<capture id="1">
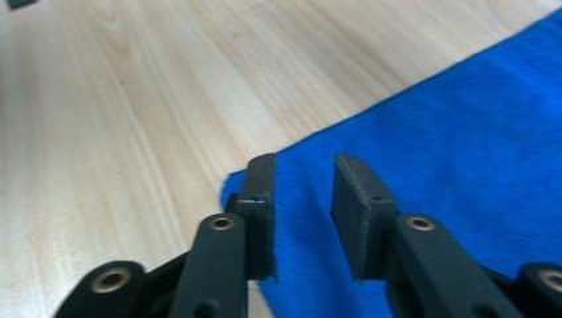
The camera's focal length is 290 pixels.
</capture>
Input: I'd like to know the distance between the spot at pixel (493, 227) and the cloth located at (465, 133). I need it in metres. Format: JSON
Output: {"answer_m": 0.049}
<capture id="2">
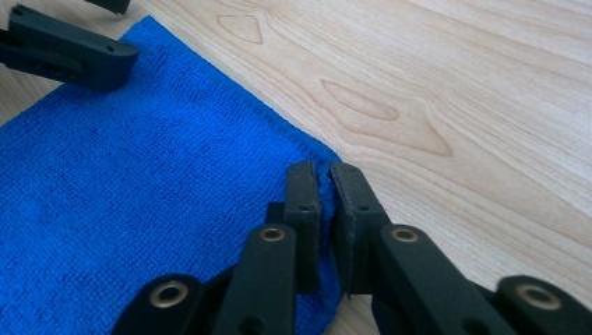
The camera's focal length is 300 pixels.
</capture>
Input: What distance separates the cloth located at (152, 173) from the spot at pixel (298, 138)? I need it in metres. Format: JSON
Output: {"answer_m": 0.050}
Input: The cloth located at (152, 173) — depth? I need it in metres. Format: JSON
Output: {"answer_m": 0.100}
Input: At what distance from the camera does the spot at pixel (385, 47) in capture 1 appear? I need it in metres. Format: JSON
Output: {"answer_m": 0.184}
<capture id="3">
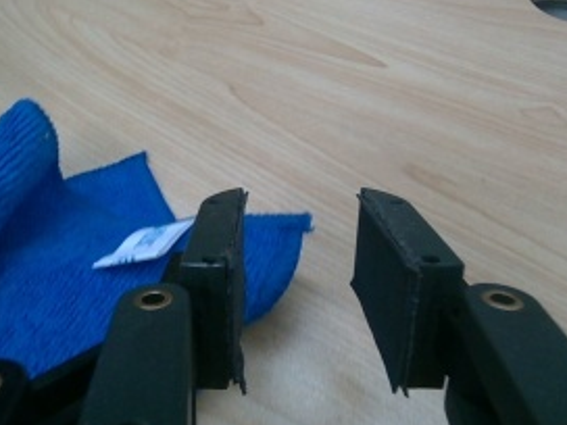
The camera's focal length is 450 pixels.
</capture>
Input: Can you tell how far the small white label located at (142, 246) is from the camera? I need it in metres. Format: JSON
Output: {"answer_m": 0.157}
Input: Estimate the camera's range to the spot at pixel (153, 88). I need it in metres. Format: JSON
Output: {"answer_m": 0.216}
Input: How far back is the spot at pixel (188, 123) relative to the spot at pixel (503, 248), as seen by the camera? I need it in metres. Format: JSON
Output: {"answer_m": 0.039}
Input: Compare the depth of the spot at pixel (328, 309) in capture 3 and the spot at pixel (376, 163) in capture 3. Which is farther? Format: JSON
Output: {"answer": "spot at pixel (376, 163) in capture 3"}
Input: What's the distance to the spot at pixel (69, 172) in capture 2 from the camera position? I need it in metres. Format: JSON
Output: {"answer_m": 0.101}
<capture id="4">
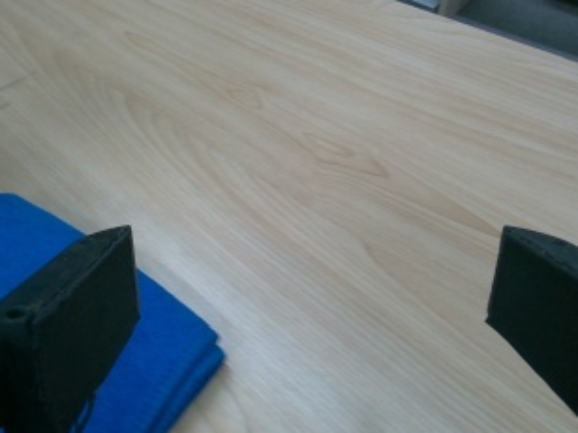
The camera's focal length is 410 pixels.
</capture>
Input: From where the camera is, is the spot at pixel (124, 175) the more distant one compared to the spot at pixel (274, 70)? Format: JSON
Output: {"answer": false}
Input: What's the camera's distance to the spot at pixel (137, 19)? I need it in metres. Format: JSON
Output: {"answer_m": 0.352}
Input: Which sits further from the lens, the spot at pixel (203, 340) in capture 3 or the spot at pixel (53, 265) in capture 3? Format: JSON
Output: {"answer": "spot at pixel (53, 265) in capture 3"}
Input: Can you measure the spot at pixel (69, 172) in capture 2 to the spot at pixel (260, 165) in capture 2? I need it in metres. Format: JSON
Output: {"answer_m": 0.065}
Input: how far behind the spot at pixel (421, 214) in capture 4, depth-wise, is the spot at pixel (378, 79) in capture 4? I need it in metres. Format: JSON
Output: {"answer_m": 0.071}
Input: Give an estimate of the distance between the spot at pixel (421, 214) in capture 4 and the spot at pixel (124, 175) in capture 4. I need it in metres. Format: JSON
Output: {"answer_m": 0.176}
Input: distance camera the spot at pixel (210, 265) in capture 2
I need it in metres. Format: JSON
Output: {"answer_m": 0.088}
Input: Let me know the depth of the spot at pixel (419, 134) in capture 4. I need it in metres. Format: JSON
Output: {"answer_m": 0.267}
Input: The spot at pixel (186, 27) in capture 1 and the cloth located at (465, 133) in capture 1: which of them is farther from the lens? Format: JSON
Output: {"answer": "spot at pixel (186, 27) in capture 1"}
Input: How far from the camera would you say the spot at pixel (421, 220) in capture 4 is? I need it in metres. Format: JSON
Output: {"answer_m": 0.226}
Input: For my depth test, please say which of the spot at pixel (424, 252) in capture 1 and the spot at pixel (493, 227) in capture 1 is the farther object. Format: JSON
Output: {"answer": "spot at pixel (493, 227) in capture 1"}
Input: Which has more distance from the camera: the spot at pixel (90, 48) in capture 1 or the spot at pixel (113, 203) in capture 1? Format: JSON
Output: {"answer": "spot at pixel (90, 48) in capture 1"}
